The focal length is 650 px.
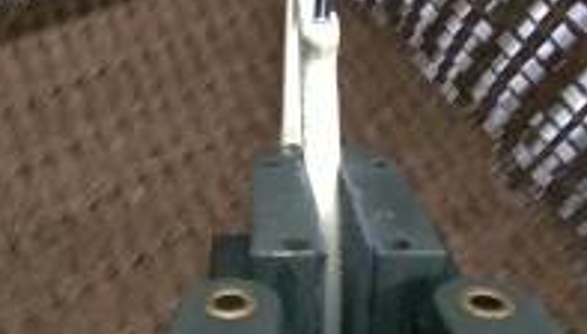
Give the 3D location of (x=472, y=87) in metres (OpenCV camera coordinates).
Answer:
(0.074, -0.033, 0.271)

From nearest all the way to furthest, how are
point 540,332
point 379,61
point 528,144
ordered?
1. point 540,332
2. point 528,144
3. point 379,61

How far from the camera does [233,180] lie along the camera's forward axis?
25.7 centimetres

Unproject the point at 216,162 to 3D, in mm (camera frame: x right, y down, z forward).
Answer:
(-31, -2, 259)

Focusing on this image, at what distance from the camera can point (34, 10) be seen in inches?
10.92

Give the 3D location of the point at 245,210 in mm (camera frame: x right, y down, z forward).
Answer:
(-19, 17, 252)

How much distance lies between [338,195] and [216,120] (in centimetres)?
17.1

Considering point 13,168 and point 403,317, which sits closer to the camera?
point 403,317

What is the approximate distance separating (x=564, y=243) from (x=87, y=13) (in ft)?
0.73

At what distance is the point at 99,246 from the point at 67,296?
21 mm

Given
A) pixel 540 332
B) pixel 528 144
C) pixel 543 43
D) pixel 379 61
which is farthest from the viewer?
pixel 379 61

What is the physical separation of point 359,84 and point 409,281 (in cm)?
21.2

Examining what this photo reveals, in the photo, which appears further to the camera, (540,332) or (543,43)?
(543,43)

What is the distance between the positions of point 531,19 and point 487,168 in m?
0.07

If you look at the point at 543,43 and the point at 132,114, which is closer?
the point at 543,43

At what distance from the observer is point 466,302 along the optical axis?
73 millimetres

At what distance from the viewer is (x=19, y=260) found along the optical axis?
0.23m

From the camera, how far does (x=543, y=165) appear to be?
0.837ft

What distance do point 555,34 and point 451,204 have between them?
0.08 metres

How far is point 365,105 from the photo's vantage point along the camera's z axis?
280 mm

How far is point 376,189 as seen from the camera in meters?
0.09

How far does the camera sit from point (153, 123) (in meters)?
0.26

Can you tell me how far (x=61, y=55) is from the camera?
26.9 cm
